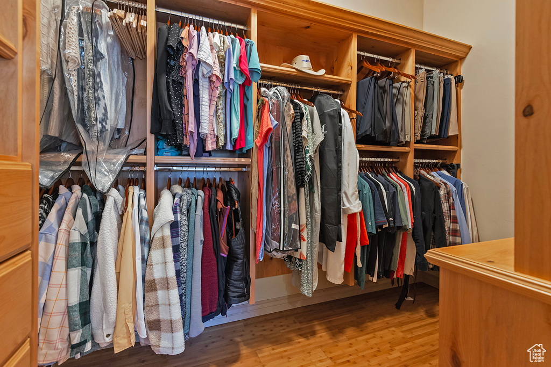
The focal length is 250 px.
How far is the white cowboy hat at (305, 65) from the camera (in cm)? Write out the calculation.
Edges: (282, 63), (323, 74)
Actual span ≈ 30.9 cm
Apparent span = √((323 - 282)² + (74 - 63)²) = 42 px
Distance = focal length × actual span / apparent span = 250 × 30.9 / 42 = 183.9 cm
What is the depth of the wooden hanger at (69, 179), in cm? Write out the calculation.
Edges: (70, 171), (65, 187)
Actual span ≈ 9.8 cm
Apparent span = √((70 - 65)² + (187 - 171)²) = 17 px
Distance = focal length × actual span / apparent span = 250 × 9.8 / 17 = 144.1 cm
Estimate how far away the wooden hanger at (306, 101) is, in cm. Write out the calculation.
Edges: (297, 94), (313, 106)
Actual span ≈ 15.0 cm
Apparent span = √((313 - 297)² + (106 - 94)²) = 20 px
Distance = focal length × actual span / apparent span = 250 × 15.0 / 20 = 187.5 cm
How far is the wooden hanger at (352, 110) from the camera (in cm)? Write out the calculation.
Edges: (339, 101), (362, 115)
Actual span ≈ 20.2 cm
Apparent span = √((362 - 339)² + (115 - 101)²) = 27 px
Distance = focal length × actual span / apparent span = 250 × 20.2 / 27 = 187.0 cm
